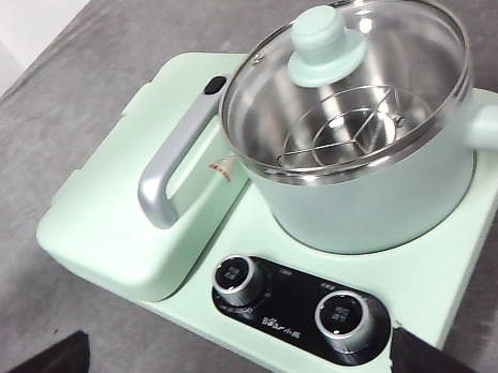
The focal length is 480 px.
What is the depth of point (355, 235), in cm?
31.5
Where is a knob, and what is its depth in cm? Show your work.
Pixel: (238, 279)
Endpoints: (222, 260), (254, 300)
Size in pixels = sqrt((254 - 222)^2 + (300 - 260)^2) = 51 px
Real size: about 3.7 cm
Distance = focal length * real size / size in pixels = 480 * 3.7 / 51 = 34.8 cm
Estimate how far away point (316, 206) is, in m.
0.298
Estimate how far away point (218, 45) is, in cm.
68.1
